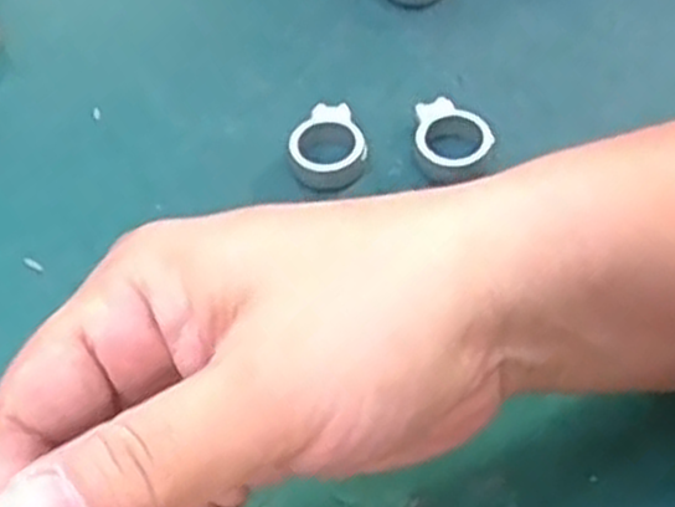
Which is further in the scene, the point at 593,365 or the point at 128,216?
the point at 128,216

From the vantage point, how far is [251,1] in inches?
15.61

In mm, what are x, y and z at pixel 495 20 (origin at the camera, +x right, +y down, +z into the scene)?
(60, -89, 380)

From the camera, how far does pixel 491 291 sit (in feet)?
0.635

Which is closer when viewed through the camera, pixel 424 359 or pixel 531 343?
pixel 424 359

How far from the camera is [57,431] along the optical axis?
0.193m

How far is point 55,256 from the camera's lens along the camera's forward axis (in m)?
0.330

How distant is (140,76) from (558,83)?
6.12 inches

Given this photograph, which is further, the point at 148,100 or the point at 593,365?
the point at 148,100

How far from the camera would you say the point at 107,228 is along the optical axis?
335mm

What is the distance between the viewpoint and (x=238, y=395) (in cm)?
17.5

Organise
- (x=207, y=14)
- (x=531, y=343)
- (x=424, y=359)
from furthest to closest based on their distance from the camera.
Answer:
1. (x=207, y=14)
2. (x=531, y=343)
3. (x=424, y=359)

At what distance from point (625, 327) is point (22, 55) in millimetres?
264

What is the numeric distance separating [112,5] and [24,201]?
0.318 ft

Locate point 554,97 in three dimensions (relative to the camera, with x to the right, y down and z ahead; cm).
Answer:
(7.8, -5.6, 35.8)

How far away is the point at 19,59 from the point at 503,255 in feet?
0.825

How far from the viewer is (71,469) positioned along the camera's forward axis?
0.172 m

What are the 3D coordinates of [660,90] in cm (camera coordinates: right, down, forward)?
(11.7, -5.9, 36.0)

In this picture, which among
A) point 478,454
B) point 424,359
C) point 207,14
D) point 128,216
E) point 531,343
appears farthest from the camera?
point 207,14

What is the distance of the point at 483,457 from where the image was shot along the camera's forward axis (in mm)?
282

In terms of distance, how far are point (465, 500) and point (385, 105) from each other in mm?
149

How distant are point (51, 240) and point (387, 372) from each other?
188mm

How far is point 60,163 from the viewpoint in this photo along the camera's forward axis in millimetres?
353
